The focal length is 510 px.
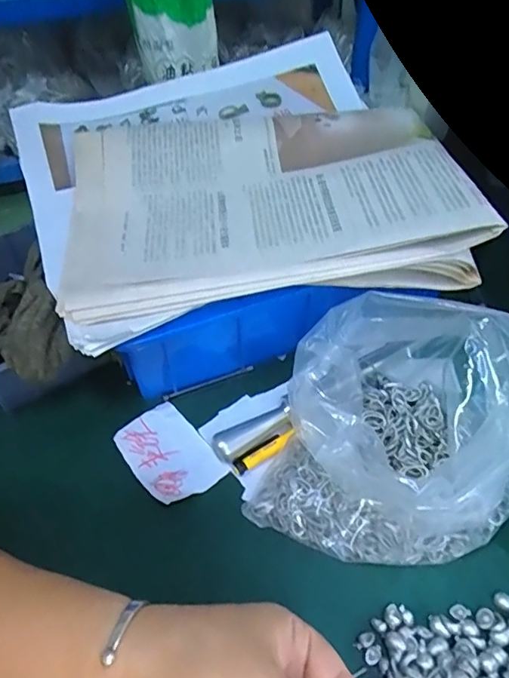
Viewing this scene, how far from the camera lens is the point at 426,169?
1.200 feet

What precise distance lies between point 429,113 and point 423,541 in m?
0.34

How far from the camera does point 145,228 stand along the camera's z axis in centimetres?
36.1

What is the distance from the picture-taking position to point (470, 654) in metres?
0.28

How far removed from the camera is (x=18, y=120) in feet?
1.36

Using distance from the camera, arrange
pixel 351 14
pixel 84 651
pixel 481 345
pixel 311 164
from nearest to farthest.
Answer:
1. pixel 84 651
2. pixel 481 345
3. pixel 311 164
4. pixel 351 14

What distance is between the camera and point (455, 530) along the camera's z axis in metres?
0.31

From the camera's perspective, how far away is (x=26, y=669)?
217 mm

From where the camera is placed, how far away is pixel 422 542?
30.8cm

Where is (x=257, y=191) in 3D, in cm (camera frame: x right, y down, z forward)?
(0.2, -10.7, 37.9)

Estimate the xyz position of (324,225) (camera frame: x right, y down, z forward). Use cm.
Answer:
(4.7, -7.6, 34.6)

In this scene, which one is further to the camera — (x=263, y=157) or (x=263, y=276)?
(x=263, y=157)

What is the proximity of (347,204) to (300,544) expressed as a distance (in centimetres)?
22.8

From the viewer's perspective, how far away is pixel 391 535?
31.1cm

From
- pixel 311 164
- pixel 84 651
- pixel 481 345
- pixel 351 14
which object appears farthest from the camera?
pixel 351 14

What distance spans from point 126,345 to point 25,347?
77mm

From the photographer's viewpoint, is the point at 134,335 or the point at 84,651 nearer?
the point at 84,651

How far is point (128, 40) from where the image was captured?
1449 mm

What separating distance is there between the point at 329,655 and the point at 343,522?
0.09 m

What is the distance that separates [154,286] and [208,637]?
0.651 ft

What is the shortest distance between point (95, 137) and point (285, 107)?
0.533ft

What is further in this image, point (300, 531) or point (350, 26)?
point (350, 26)

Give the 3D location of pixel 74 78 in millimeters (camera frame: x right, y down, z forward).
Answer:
(-494, -716, 1440)
